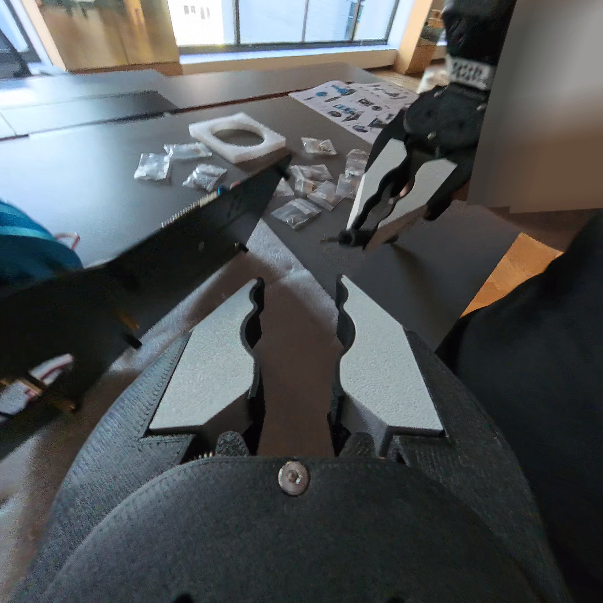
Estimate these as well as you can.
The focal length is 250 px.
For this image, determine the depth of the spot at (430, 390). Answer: 2.8 inches
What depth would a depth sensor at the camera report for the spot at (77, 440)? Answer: 6.6 inches
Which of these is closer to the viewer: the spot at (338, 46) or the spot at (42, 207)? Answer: The spot at (42, 207)
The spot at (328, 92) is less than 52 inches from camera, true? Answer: Yes
